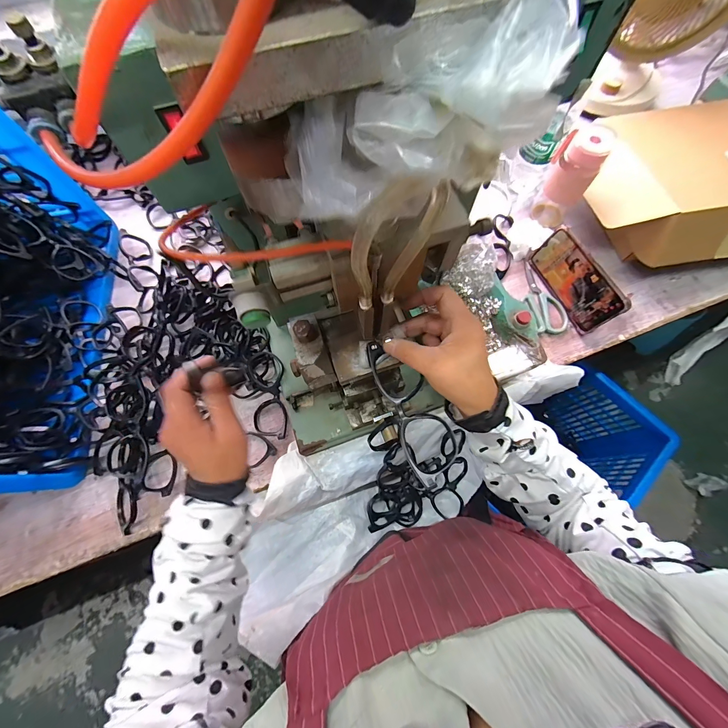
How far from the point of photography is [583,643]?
0.194 meters

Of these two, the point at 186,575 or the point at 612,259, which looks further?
the point at 612,259

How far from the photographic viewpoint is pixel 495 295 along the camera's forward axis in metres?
0.468

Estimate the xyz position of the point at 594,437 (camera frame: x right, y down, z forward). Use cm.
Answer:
(77.9, 24.7, 105.5)

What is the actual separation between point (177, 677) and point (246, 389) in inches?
12.11

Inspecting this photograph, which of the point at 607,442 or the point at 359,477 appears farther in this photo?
the point at 607,442

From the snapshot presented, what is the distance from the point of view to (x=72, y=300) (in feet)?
1.660

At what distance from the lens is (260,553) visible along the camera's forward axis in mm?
493

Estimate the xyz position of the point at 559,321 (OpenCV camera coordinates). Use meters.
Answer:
(0.331, -0.072, 0.531)

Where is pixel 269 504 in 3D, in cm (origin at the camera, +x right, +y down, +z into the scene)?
(-12.3, 18.2, 40.7)

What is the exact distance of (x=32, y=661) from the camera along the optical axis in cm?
95.3

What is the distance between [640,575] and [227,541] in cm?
32.3

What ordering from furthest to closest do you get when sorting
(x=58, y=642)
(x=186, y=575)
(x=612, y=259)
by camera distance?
(x=58, y=642), (x=612, y=259), (x=186, y=575)

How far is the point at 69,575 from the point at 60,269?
115.2 centimetres

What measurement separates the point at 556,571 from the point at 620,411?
0.832 metres

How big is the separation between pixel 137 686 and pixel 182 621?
0.166 feet

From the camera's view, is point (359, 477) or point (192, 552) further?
point (359, 477)

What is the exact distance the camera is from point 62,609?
40.74 inches

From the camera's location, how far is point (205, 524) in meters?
0.274

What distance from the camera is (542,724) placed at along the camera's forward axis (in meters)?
0.167

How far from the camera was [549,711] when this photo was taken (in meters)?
0.171

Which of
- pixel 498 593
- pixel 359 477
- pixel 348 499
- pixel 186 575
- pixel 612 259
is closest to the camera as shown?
pixel 498 593

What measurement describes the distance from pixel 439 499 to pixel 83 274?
701 millimetres
